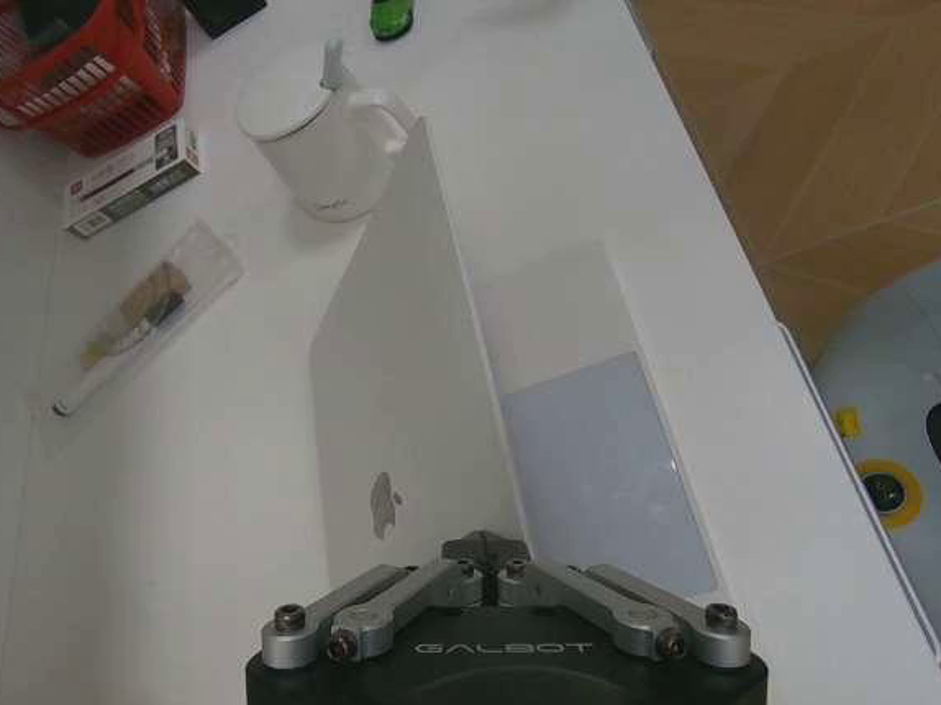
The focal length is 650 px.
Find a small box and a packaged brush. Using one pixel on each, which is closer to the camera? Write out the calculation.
Small box: at (133, 179), depth ≈ 60.1 cm
Packaged brush: at (145, 322), depth ≈ 53.1 cm
Comparison: 53.1 < 60.1
Answer: packaged brush
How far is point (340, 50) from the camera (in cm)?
39.7
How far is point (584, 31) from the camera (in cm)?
48.4
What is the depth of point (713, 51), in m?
1.29
